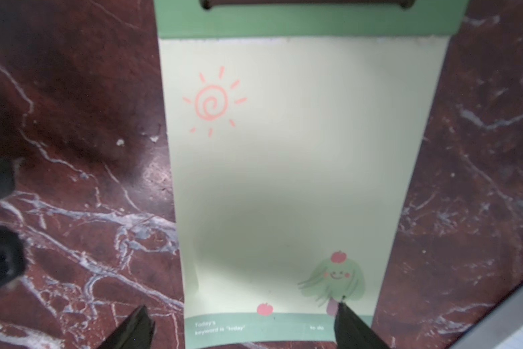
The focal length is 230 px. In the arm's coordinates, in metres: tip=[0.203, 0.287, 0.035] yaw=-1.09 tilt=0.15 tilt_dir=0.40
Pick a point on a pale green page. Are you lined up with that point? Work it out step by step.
Pale green page: at (278, 129)
Spot straight below the gripper: (242, 296)
Offset right in the image ≈ 0.012 m
Offset up in the image ≈ 0.072 m
Image right, in the arm's axes = (cos(yaw), sin(yaw)) = (cos(-1.09), sin(-1.09)) = (0.462, -0.887)
Image up, in the arm's axes = (-sin(yaw), cos(yaw)) = (0.887, 0.462)
Move = offset right × image right + offset up × image up = 0.012 × (0.462, -0.887) + 0.072 × (0.887, 0.462) = (0.069, 0.023) m
Target = tip + move = (0.203, 0.287) + (0.069, 0.023) = (0.272, 0.310) m
Length of the move = √(0.069² + 0.023²) = 0.073 m
Lined up (within 0.02 m)? 0.073 ≥ 0.02, so no
